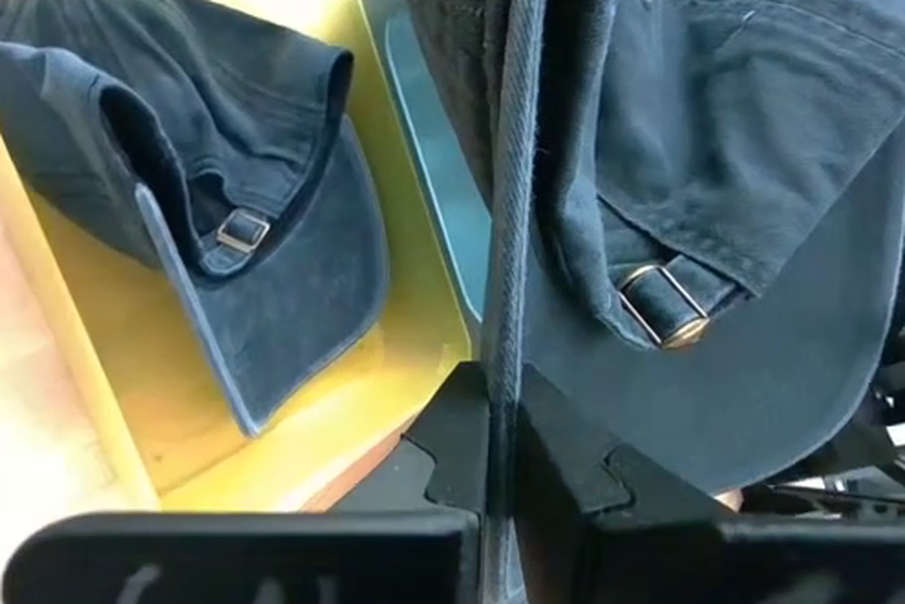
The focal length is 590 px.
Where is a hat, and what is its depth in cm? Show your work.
Position in the image: (170, 101)
Edge pixels: (93, 233), (311, 41)
Span in the image = √((311 - 93)² + (233 - 41)²) = 290 px
Physical span ≈ 14.2 cm
Depth = focal length × physical span / span in the image = 590 × 14.2 / 290 = 28.9 cm
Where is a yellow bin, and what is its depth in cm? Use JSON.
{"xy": [191, 467], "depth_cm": 28.8}
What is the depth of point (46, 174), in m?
0.224
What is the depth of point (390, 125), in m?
0.325
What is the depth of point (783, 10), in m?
0.165
